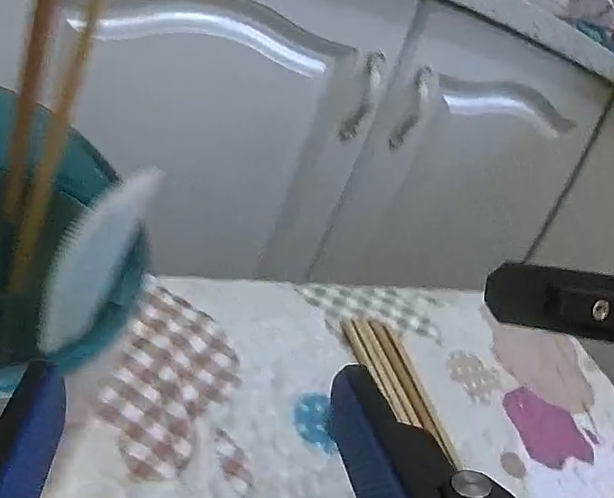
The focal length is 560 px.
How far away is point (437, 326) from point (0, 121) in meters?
0.340

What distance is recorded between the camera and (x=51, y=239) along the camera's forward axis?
194 millimetres

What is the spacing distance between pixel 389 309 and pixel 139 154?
0.974ft

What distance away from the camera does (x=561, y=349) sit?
46.9 centimetres

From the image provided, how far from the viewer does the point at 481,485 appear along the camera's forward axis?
82 millimetres

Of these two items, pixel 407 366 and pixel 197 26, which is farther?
pixel 197 26

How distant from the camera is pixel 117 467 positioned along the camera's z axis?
23.0cm

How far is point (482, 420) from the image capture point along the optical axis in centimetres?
35.2

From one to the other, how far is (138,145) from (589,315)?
477 mm

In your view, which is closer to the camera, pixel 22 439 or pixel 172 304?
pixel 22 439

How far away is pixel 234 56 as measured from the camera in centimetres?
51.7

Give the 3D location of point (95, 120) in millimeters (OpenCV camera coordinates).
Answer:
(-199, -124, 495)

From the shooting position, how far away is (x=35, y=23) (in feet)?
0.560

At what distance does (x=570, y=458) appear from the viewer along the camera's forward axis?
35.1 centimetres

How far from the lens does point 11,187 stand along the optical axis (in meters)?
0.187

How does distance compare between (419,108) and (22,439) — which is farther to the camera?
(419,108)

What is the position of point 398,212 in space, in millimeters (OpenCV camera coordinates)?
(125, -48, 748)

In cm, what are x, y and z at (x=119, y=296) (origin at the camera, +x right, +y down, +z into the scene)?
(-5.6, 1.5, 16.0)

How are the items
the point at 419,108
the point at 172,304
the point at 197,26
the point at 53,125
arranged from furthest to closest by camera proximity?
the point at 419,108
the point at 197,26
the point at 172,304
the point at 53,125

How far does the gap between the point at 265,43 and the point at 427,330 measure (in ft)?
1.020

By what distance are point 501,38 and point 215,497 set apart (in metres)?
0.615

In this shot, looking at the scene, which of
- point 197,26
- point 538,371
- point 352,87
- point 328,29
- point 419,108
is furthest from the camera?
point 419,108

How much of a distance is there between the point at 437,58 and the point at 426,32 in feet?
0.124
